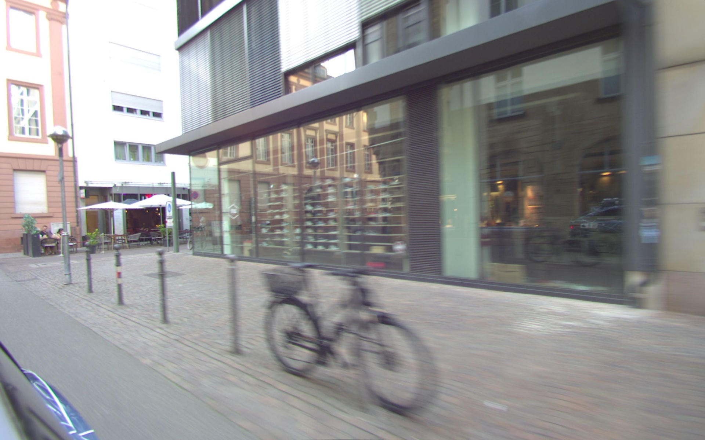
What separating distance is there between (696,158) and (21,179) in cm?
2535

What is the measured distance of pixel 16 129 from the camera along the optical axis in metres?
18.8

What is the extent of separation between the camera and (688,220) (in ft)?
15.1

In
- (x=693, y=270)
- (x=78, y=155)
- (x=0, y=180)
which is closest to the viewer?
(x=693, y=270)

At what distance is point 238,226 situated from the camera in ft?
40.2

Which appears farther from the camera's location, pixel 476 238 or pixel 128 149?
pixel 128 149

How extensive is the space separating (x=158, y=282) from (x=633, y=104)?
9447 mm

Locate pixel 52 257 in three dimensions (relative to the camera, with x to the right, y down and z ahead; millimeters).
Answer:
(-13320, 1704, 16555)

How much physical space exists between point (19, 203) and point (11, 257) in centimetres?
331

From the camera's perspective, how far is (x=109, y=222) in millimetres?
21855

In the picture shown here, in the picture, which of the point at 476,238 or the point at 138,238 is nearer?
the point at 476,238

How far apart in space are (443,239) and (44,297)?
834 cm

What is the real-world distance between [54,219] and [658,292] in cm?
2459

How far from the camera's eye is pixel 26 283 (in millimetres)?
9776

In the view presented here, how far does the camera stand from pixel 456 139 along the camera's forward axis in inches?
275

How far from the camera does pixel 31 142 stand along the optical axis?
18.9 m

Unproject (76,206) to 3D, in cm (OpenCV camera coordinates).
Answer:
(-1485, -68, 2011)

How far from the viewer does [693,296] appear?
15.1 ft

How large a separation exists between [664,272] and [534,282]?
173cm

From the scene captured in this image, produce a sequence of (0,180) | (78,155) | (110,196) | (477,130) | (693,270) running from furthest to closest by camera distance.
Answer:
1. (110,196)
2. (78,155)
3. (0,180)
4. (477,130)
5. (693,270)

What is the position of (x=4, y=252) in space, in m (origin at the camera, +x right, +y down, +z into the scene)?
(-16.85, 1.61, 18.03)

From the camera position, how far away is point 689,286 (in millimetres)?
4609
